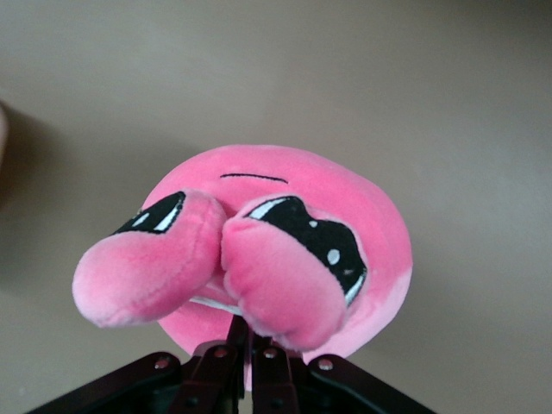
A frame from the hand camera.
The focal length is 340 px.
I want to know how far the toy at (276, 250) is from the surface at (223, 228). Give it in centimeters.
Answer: Around 2.6 centimeters.
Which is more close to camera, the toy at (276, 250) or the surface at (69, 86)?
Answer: The toy at (276, 250).
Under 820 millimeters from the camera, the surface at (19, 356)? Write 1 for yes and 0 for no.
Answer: 1
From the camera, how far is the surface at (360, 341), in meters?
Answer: Around 0.216 meters.
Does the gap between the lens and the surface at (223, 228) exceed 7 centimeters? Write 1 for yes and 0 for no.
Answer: 1
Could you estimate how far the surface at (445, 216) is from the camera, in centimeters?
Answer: Around 43.9 centimeters.
